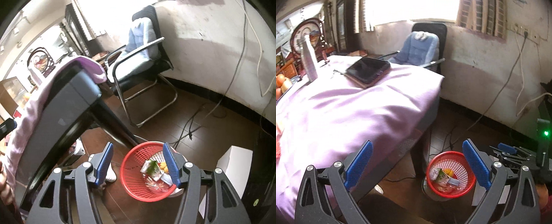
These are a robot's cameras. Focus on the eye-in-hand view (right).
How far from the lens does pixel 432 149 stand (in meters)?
0.940

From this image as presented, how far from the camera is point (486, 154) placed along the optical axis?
77mm

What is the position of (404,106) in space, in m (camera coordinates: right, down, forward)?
(-0.014, -0.007, 0.167)

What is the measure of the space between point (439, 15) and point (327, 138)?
1.041 meters

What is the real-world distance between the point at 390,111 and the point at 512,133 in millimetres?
1313

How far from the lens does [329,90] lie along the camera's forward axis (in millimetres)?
230

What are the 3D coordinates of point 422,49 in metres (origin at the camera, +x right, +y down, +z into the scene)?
(0.063, -0.494, 0.786)

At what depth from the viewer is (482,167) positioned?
6.7 cm

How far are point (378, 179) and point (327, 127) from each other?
136 millimetres

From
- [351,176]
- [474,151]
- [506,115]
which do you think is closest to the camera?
[351,176]

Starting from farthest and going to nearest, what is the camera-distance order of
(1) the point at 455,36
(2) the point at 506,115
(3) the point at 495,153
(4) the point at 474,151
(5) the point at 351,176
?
(2) the point at 506,115 → (1) the point at 455,36 → (3) the point at 495,153 → (4) the point at 474,151 → (5) the point at 351,176

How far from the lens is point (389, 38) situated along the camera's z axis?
1.123 meters

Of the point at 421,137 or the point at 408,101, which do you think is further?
the point at 421,137

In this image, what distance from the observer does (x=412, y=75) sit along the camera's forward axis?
0.742 feet

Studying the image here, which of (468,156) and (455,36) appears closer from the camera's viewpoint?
(468,156)

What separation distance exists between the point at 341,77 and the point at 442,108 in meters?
1.144

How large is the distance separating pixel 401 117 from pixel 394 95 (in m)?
0.043

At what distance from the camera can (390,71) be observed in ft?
0.817

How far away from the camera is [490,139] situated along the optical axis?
3.039 ft

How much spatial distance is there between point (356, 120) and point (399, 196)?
2.636ft

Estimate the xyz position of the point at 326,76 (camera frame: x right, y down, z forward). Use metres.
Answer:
(-0.347, -0.136, 0.328)

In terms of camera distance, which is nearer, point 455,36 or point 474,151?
point 474,151

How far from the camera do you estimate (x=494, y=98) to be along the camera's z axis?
829 mm
